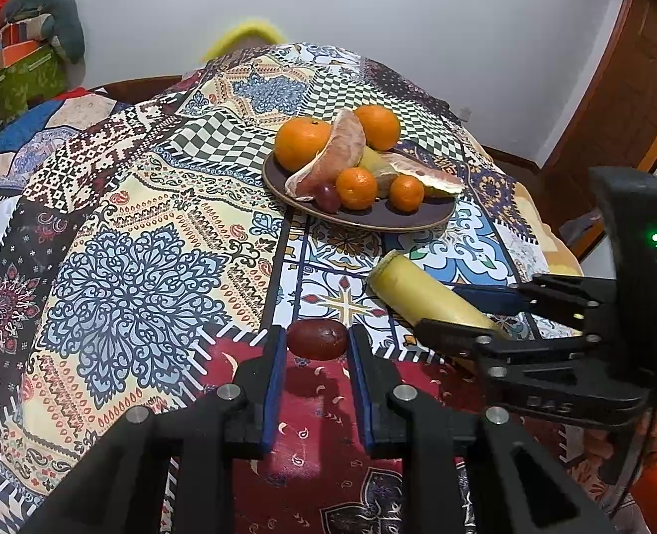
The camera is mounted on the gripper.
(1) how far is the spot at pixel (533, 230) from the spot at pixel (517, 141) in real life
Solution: roughly 194.8 cm
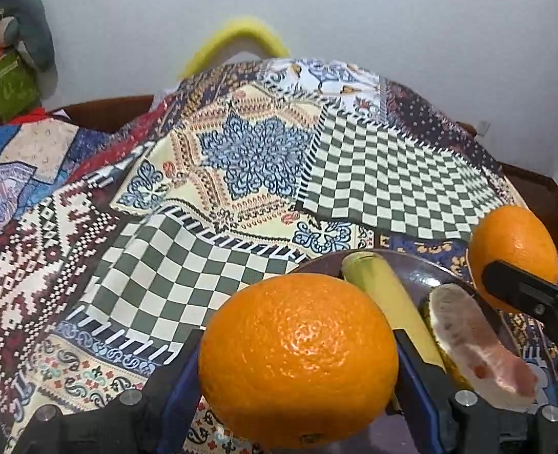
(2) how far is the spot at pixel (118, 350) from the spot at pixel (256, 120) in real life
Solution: roughly 29.4 cm
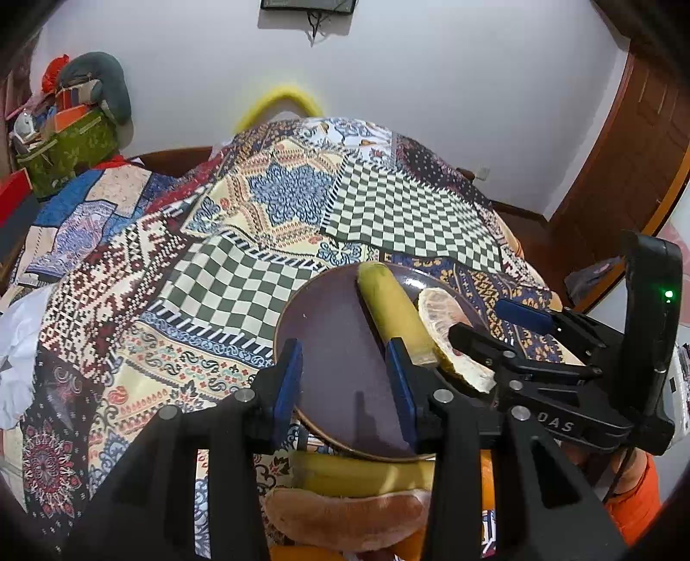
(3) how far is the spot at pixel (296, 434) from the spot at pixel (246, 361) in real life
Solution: roughly 6.6 cm
